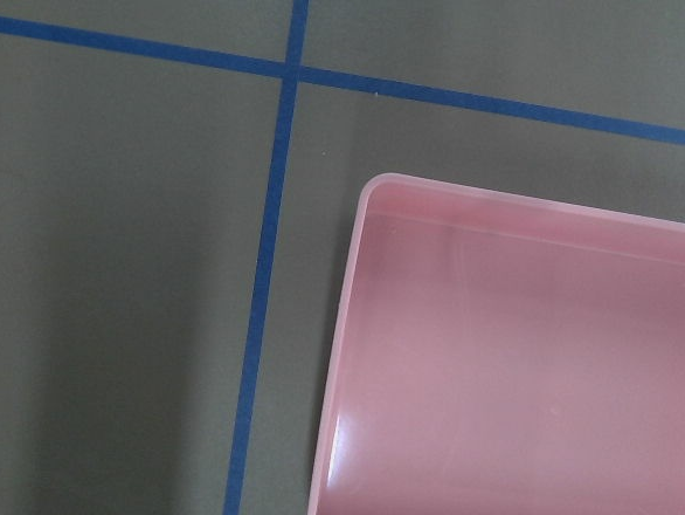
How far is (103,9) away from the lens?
34.2 centimetres

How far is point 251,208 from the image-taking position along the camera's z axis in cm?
35.1

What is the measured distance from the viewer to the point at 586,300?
1.198 feet

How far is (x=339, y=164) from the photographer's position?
355 mm

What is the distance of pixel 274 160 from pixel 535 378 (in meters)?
0.23

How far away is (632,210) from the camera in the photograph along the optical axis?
0.37 metres

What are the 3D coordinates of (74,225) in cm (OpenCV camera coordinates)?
(-16.9, -2.0, 34.4)

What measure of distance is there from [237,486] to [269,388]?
68mm

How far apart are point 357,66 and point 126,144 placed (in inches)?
6.14

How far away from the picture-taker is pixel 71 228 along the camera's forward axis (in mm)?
344

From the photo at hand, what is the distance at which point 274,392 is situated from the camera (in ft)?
1.16

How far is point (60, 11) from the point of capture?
1.116 feet

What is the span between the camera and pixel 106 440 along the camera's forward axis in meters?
0.35

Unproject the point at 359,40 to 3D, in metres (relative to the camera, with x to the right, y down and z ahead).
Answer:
(0.011, -0.142, 0.354)

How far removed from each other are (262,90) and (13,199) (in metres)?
0.17

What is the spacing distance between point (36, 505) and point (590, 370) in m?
0.37

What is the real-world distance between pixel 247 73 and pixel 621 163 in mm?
259

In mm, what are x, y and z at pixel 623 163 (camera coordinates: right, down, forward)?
(193, -65, 369)
